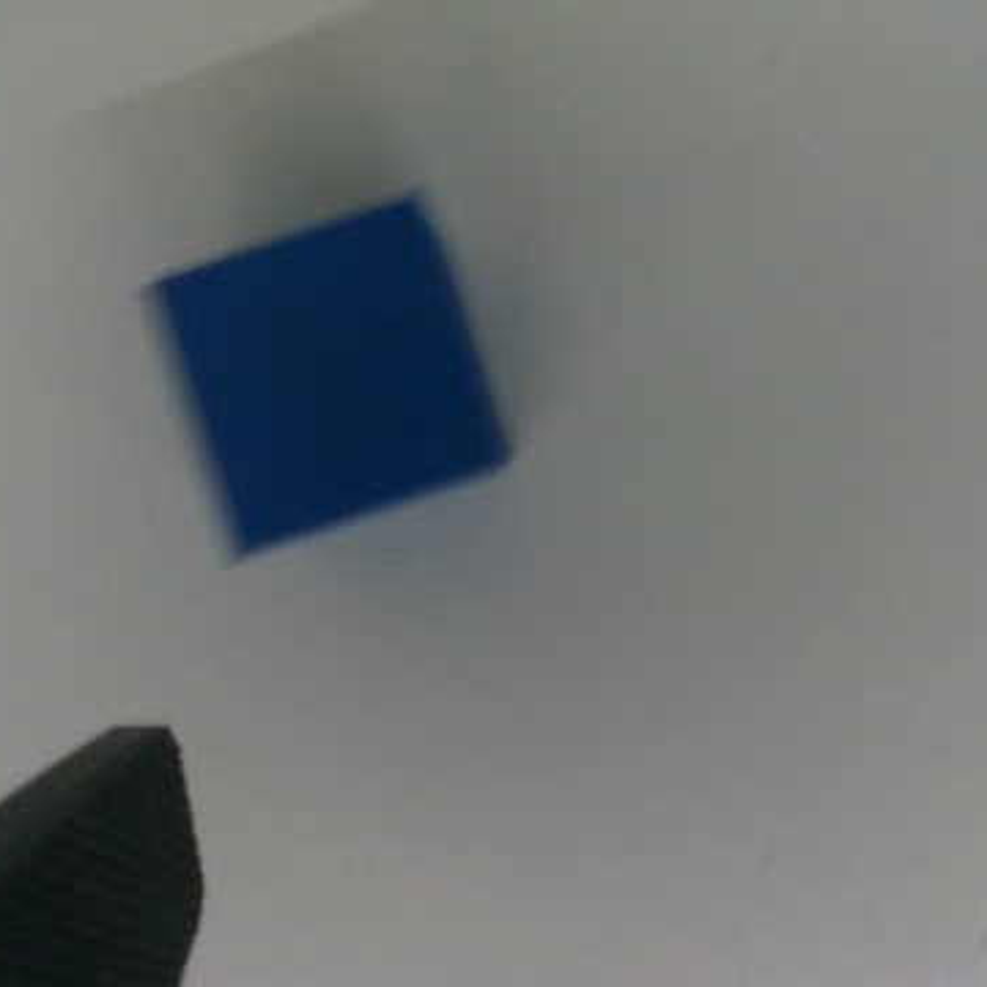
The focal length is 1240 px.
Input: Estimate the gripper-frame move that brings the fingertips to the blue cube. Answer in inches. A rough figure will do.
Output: left: 2, up: 1 and forward: 4
